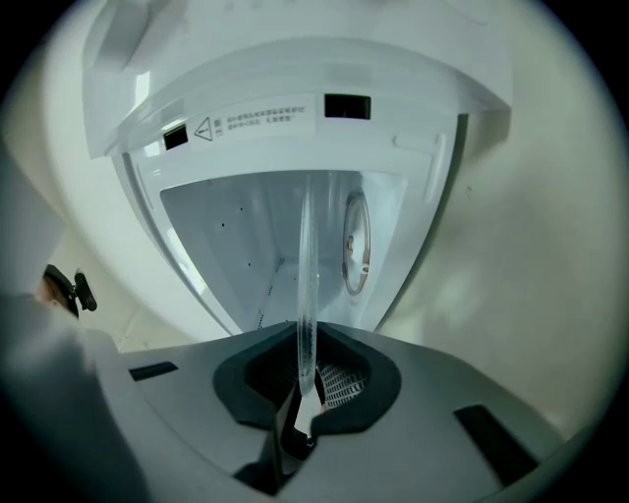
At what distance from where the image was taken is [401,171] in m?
0.071

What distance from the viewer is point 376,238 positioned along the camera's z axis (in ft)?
0.445

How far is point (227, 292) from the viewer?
18.7cm

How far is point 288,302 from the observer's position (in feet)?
1.114

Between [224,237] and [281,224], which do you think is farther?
[281,224]

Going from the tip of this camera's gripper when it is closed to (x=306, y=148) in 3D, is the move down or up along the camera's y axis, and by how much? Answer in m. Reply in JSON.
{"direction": "up", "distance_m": 0.104}

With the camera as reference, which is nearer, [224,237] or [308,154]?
[308,154]

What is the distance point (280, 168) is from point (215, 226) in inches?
5.61

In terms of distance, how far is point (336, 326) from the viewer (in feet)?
0.315

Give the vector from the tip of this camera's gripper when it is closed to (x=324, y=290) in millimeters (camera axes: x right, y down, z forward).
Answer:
(32, 50, 264)

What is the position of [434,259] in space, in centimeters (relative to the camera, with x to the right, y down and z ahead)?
(10.5, 0.9, 10.9)

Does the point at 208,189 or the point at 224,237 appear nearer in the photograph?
the point at 208,189

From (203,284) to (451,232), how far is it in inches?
9.55

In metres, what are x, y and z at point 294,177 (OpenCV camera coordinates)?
(-0.048, -0.168, 0.322)

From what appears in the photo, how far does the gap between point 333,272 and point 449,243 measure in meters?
0.323

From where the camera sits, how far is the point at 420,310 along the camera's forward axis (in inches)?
4.85

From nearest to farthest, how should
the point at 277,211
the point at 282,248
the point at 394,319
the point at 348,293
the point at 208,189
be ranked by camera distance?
the point at 208,189 < the point at 394,319 < the point at 348,293 < the point at 277,211 < the point at 282,248

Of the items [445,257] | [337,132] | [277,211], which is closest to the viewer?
[337,132]

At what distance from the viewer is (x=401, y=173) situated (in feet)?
0.234

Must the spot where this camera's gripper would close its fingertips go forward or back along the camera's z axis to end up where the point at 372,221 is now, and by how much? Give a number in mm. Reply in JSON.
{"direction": "forward", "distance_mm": 40}

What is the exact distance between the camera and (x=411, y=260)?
4.39 inches

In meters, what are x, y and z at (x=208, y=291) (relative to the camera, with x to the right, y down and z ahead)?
(-0.126, 0.049, 0.151)

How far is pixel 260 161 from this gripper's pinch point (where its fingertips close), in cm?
10.9

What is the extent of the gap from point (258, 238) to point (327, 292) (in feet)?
0.695

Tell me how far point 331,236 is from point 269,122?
0.354 m

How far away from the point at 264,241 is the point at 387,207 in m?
0.311

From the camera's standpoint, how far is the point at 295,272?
415 mm
